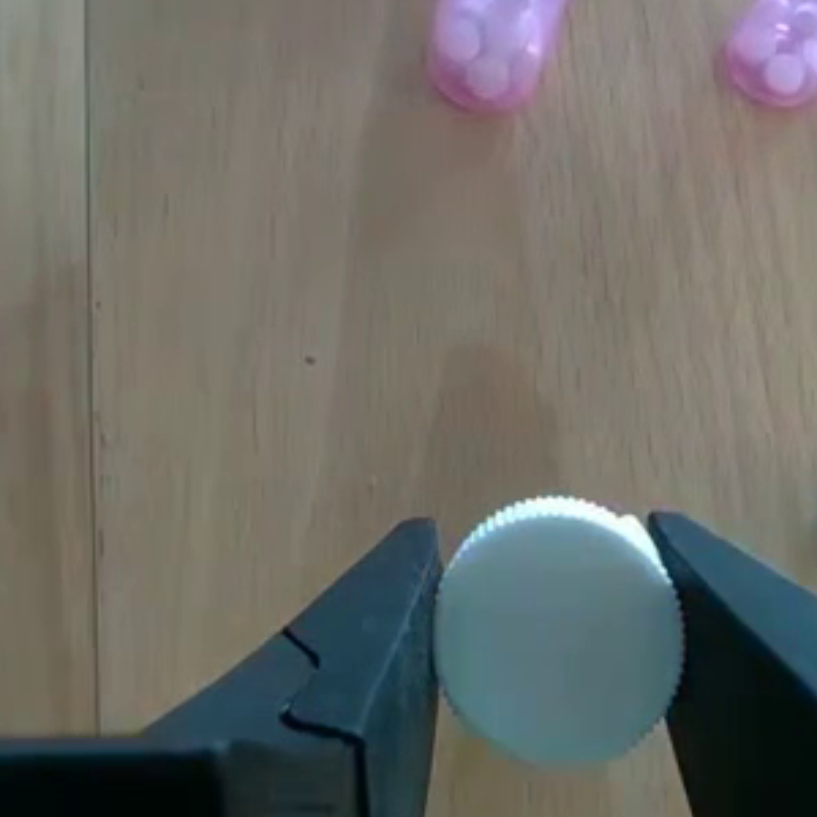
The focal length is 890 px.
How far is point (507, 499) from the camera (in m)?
0.158
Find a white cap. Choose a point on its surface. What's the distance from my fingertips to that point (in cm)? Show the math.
Where the fingertips would meet: pixel (553, 551), depth ≈ 10.9 cm
White cap: pixel (562, 635), depth ≈ 8.9 cm
Ahead = object depth − fingertip depth = 8.9 − 10.9 = -2.0 cm
Right of the fingertips ≈ -0.1 cm
Down from the fingertips ≈ 0.5 cm
Straight-line distance = √(ahead² + right² + down²) = √((-2.0)² + (-0.1)² + 0.5²) = 2.1 cm
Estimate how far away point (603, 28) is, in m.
0.188
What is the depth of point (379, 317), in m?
0.162
